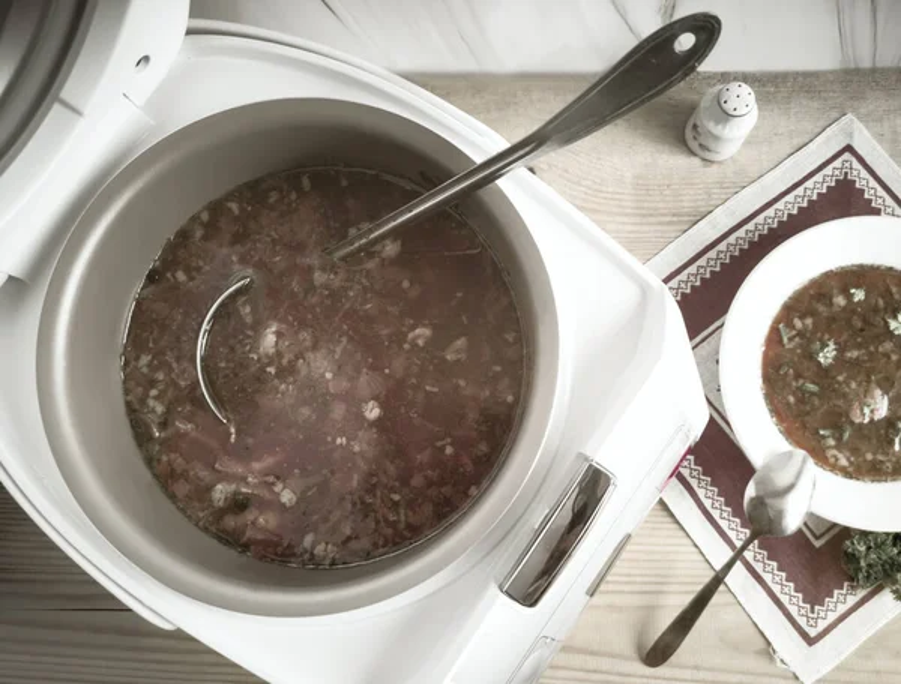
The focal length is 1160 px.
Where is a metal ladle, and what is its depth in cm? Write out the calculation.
Pixel: (547, 138)
Endpoints: (195, 359), (718, 21)
Apparent size = sqrt((718 - 195)^2 + (359 - 21)^2) = 623 px
Real size: about 28.4 cm
Depth = focal length * real size / apparent size = 1160 * 28.4 / 623 = 52.9 cm
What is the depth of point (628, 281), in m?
0.530
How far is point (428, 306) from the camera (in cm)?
55.1
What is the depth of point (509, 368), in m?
0.540
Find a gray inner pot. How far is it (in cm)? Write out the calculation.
Pixel: (105, 315)
Endpoints: (182, 590), (326, 104)
Apparent size = sqrt((326 - 182)^2 + (590 - 104)^2) = 507 px
Real size: about 22.6 cm
Depth = focal length * real size / apparent size = 1160 * 22.6 / 507 = 51.7 cm
